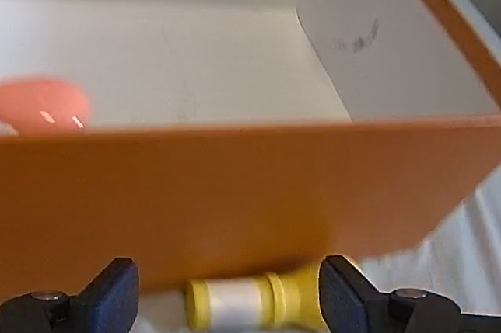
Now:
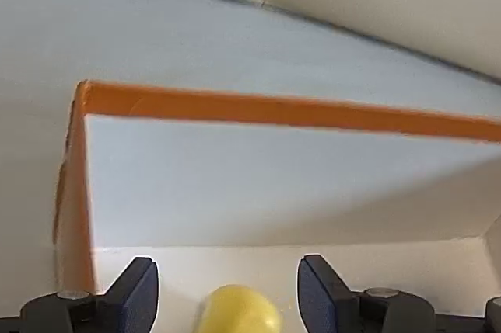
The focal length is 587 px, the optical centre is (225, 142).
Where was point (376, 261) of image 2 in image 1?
[176, 17]
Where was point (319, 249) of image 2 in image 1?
[120, 4]
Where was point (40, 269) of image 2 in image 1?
out of view
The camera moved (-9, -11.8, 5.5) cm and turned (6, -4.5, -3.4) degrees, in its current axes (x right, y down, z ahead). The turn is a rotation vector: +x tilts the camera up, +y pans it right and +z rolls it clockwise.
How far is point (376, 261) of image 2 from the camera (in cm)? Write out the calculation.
In image 1: (176, 17)
Lens distortion: too large to triangulate
Estimated depth ≈ 34.5 cm
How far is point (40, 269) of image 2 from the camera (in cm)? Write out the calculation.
In image 1: out of view, so can't triangulate
Estimated depth ≈ 27.6 cm
